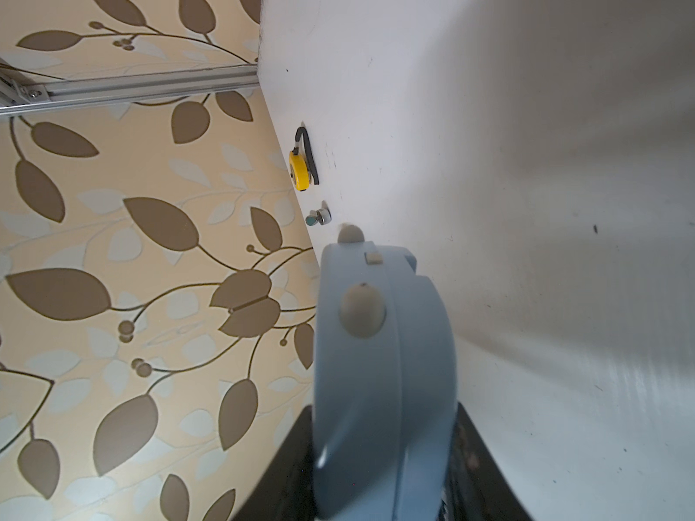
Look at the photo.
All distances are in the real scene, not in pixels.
distance pixel (556, 67) and pixel (646, 163) Answer: Just about 5.0cm.
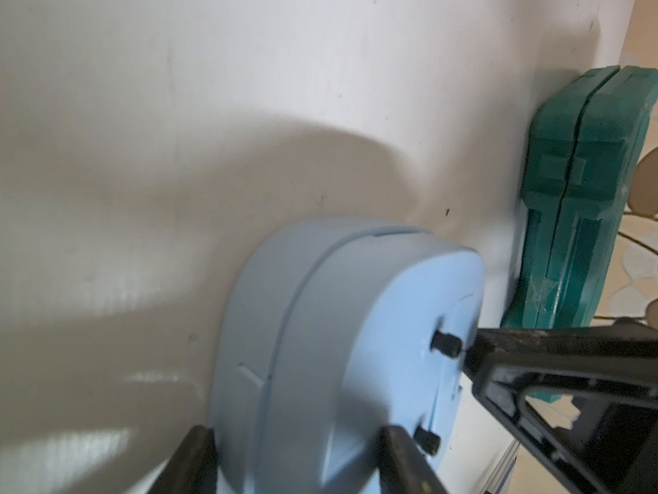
distance pixel (504, 83) and pixel (611, 411) Answer: Just about 15.4cm.
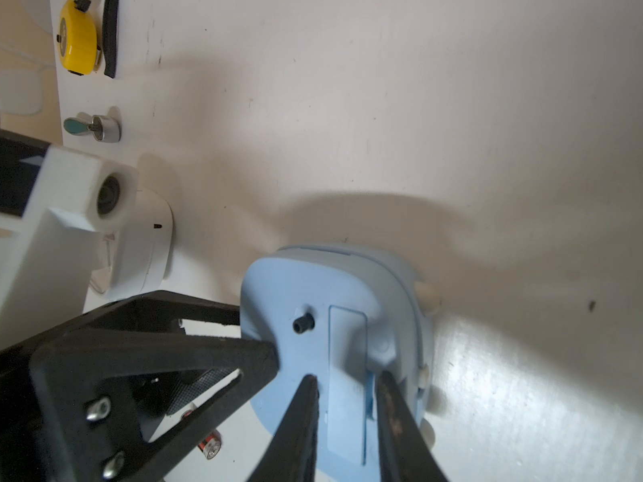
distance pixel (538, 288) and pixel (360, 314) Answer: Just about 6.5cm.
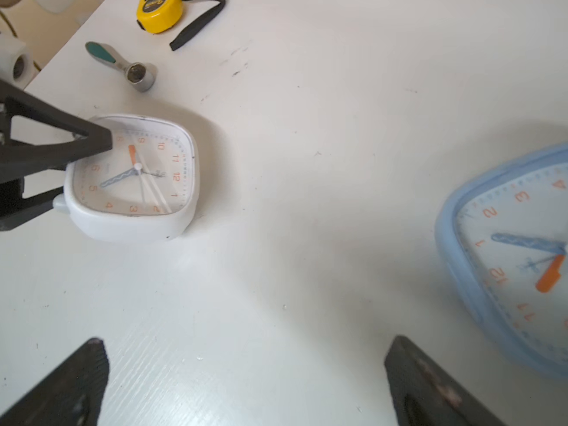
distance pixel (283, 348) and pixel (493, 99) Answer: Just about 21.7cm.
